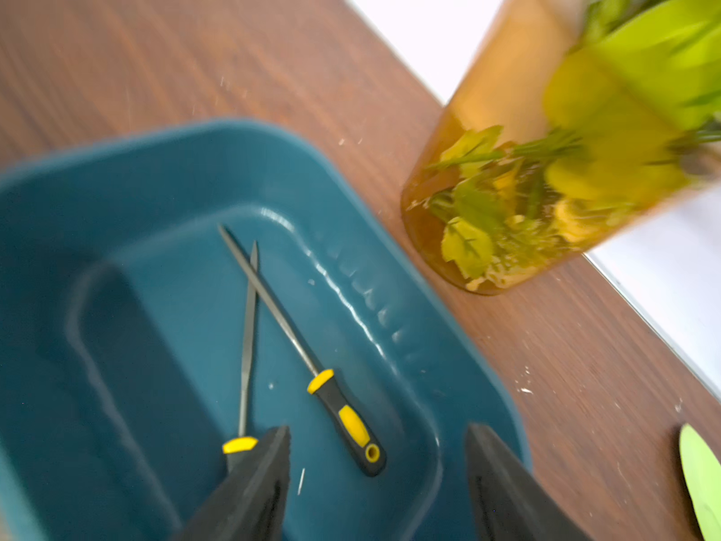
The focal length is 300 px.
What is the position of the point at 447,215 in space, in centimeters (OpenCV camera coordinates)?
(6.9, -4.1, 24.2)

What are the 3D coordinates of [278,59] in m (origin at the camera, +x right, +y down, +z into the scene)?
(-0.097, -0.232, 0.359)

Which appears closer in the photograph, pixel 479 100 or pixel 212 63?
pixel 479 100

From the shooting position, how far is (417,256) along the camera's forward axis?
0.28 metres

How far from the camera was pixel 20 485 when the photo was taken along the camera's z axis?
89mm

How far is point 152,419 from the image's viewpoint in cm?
16.3

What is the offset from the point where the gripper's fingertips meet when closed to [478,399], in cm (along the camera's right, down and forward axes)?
(6.6, 1.7, 7.6)

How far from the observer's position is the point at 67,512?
99 mm

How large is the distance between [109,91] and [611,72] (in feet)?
1.16

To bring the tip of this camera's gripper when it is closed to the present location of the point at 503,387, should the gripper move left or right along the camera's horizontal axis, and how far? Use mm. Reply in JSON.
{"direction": "right", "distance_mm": 78}

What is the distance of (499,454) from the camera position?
3.16 inches

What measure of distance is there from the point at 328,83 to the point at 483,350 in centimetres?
33.2

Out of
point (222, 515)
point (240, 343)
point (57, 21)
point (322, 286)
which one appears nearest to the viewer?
point (222, 515)

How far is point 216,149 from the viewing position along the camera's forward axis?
0.564 feet

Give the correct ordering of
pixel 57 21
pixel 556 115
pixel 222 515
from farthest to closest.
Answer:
pixel 57 21 → pixel 556 115 → pixel 222 515

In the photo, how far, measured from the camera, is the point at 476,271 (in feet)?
0.82

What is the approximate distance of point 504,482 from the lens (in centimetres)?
7.4

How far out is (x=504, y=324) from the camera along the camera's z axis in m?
0.29

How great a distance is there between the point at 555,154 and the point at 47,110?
0.35 m

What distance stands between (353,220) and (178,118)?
0.20m

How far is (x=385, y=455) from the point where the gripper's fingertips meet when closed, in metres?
0.11

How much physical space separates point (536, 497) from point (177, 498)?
167mm

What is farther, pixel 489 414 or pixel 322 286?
pixel 322 286

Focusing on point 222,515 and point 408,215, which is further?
point 408,215

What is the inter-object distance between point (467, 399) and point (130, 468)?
18.0 centimetres

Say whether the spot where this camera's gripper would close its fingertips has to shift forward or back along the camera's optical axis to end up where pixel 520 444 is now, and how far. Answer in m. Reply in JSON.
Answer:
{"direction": "forward", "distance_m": 0.064}

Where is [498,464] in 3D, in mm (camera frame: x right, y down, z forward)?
(35, 46, 78)
